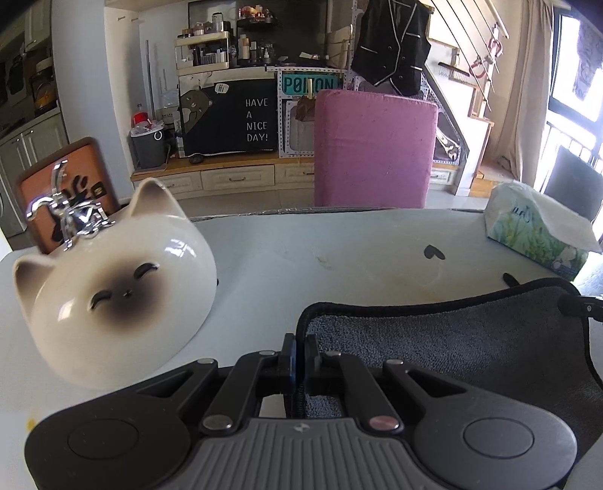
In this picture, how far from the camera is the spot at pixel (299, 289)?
approx. 0.25 m

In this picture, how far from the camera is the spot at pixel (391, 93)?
approx. 1.33 m

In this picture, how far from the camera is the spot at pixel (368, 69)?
approx. 1.23 m

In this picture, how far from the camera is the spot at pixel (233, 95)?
approx. 1.36 m

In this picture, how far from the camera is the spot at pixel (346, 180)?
approx. 1.48 m

